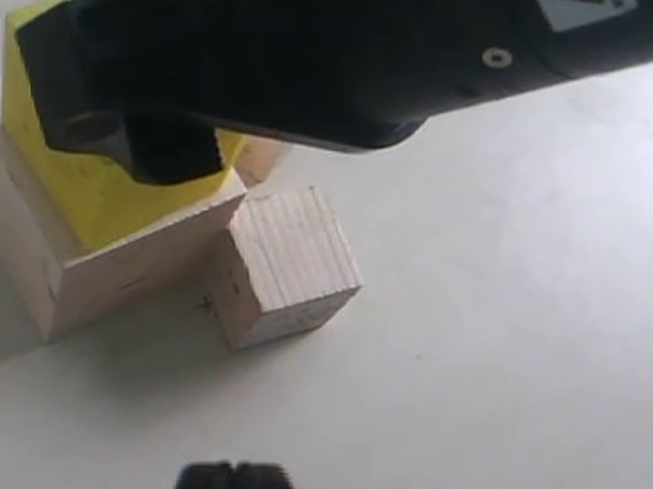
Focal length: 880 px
<question>Is the small pale wooden cube @ 281,272's width under 10 cm?
Options: No | Yes</question>
<answer>Yes</answer>
<question>What's the range from the camera to the small pale wooden cube @ 281,272?
Options: 10 cm | 19 cm | 36 cm</question>
<answer>36 cm</answer>
